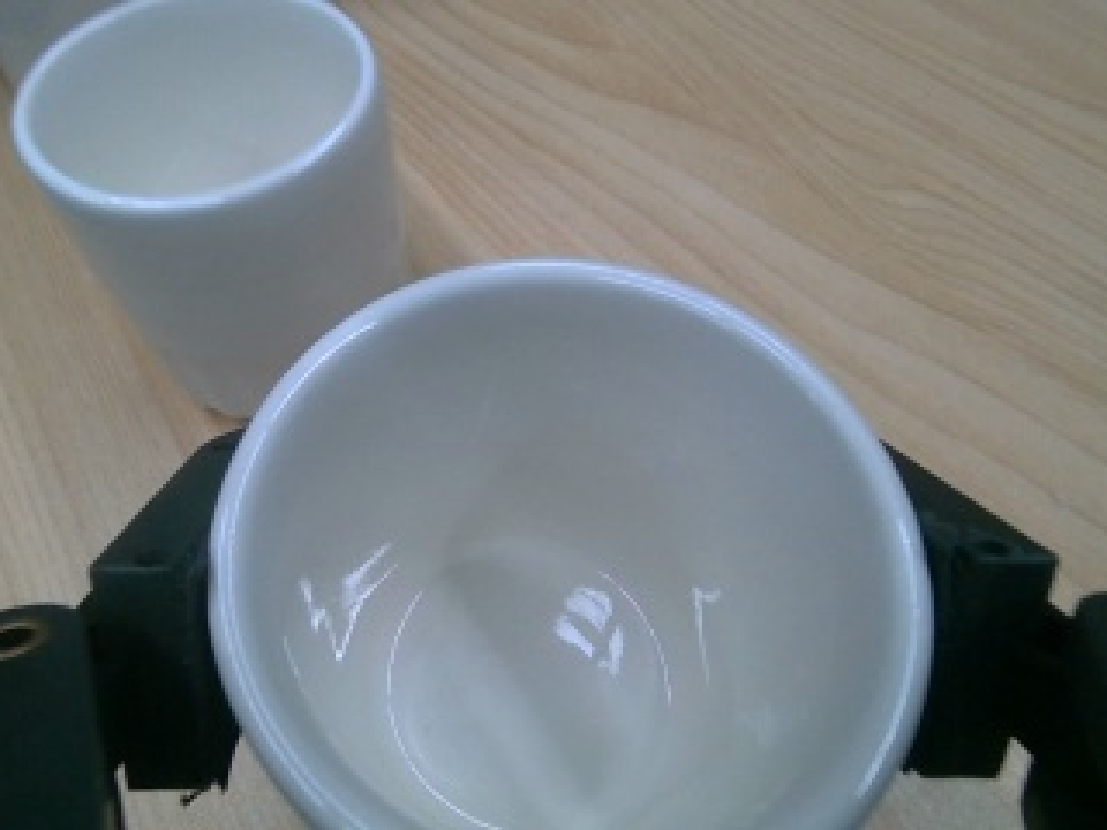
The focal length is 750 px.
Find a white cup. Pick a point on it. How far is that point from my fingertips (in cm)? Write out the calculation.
Where the fingertips would meet: at (532, 458), depth ~ 11.2 cm
White cup: at (572, 555), depth ~ 10.6 cm
Ahead = object depth - fingertip depth = 10.6 - 11.2 = -0.6 cm
Right of the fingertips ~ 0.5 cm
Down from the fingertips ~ 1.3 cm
Total distance = sqrt(ahead**2 + right**2 + down**2) = sqrt((-0.6)**2 + 0.5**2 + 1.3**2) = 1.5 cm
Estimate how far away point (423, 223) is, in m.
0.204
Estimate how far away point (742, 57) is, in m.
0.238
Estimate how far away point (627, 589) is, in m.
0.103
